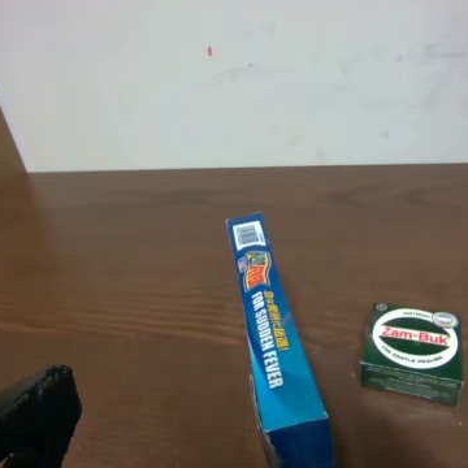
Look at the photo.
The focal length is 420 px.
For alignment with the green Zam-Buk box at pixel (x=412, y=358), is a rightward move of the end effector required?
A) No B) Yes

B)

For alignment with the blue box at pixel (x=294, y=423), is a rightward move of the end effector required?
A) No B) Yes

B)

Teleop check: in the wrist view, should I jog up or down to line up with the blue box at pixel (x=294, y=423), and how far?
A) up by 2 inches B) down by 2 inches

B)

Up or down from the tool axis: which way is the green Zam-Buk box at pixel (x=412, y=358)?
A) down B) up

A)

